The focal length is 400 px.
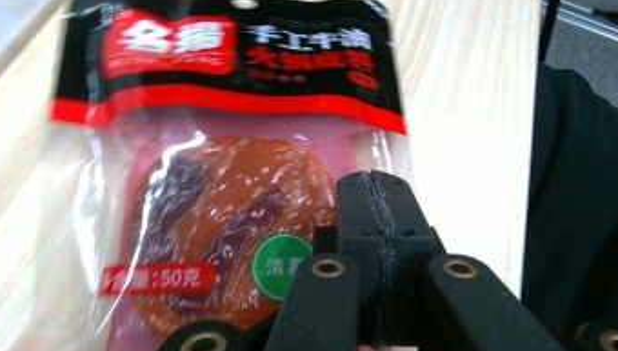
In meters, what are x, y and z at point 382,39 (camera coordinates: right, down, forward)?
(0.031, -0.057, 0.165)

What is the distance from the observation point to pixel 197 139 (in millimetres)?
119

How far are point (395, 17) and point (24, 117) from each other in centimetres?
14.9

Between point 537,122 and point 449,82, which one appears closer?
point 449,82

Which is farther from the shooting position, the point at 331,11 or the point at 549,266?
the point at 549,266

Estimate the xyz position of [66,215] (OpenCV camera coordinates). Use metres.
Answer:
(-0.075, 0.012, 0.127)

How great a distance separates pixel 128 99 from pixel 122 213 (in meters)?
0.038

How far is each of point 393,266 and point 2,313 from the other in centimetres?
11.0

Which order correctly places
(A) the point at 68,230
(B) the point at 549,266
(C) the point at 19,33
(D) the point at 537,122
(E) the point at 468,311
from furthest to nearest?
(D) the point at 537,122, (B) the point at 549,266, (C) the point at 19,33, (A) the point at 68,230, (E) the point at 468,311

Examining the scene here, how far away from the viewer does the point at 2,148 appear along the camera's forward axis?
0.134 m

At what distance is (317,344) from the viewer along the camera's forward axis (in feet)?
0.172

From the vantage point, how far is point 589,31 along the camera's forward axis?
110.4 centimetres

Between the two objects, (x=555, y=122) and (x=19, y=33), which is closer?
(x=19, y=33)

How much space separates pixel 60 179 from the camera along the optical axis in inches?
5.17

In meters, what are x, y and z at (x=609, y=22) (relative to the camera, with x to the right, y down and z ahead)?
(0.904, -0.460, 1.124)

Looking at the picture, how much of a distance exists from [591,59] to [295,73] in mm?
1255

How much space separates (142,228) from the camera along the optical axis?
0.109 meters

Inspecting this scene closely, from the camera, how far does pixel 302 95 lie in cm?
13.8

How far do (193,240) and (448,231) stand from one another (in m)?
0.084

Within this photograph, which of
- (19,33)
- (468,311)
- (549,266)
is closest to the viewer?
(468,311)

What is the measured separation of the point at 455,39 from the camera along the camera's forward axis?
6.79 inches

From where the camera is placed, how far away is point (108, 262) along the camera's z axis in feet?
0.396

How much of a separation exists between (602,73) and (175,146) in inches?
50.75
